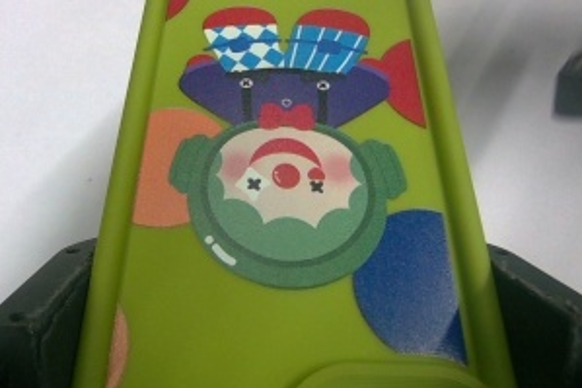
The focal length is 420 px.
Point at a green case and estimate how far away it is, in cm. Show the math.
Pixel: (294, 336)
Endpoints: (100, 233), (481, 233)
Size in pixels = 481 - 100 = 381 px
Actual size ≈ 6.9 cm
Depth = focal length × actual size / size in pixels = 420 × 6.9 / 381 = 7.6 cm
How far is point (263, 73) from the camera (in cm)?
9.2
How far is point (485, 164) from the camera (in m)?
0.195
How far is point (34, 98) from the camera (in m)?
0.195
